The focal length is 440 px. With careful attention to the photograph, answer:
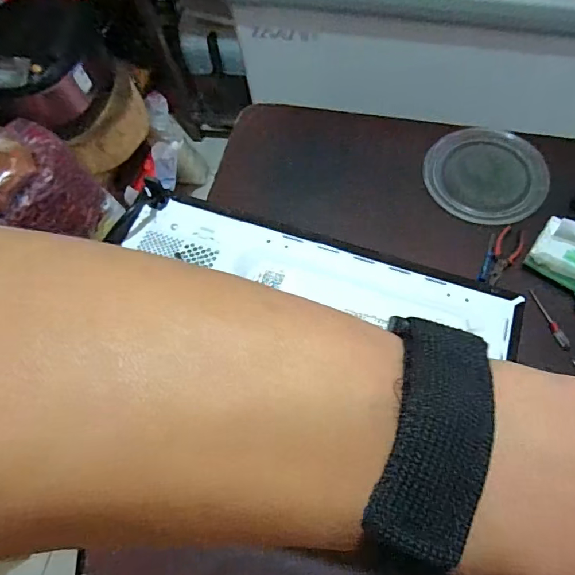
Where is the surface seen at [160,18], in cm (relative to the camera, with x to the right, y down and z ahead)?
(-49.2, -110.1, 207.1)

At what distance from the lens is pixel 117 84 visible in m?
1.519

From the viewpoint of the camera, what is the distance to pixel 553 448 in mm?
97

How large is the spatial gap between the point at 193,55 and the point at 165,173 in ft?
1.929

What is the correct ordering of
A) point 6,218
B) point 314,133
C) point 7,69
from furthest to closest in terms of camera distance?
1. point 7,69
2. point 6,218
3. point 314,133

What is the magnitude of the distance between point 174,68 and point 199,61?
0.132 meters

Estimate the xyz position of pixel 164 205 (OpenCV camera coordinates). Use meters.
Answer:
(-0.126, -0.086, 0.522)

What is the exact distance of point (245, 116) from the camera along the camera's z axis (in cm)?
104.6

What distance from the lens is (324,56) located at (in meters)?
1.535

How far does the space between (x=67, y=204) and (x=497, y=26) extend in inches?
55.04

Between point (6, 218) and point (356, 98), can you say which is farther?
point (356, 98)

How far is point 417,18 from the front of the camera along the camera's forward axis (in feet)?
4.802

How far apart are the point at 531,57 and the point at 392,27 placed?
0.461 meters

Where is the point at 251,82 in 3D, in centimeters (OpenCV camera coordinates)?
(-9.5, -64.6, 152.6)

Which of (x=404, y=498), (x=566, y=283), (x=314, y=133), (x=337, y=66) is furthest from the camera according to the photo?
(x=337, y=66)

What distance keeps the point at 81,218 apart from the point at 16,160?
19.6cm

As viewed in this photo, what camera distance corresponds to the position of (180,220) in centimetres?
51.4

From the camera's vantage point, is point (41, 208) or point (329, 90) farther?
point (329, 90)

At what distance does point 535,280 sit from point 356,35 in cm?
112.6

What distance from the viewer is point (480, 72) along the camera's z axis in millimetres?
1521

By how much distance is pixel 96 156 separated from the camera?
153.1cm

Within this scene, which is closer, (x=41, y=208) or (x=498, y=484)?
(x=498, y=484)

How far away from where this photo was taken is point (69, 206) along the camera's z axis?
1315 millimetres
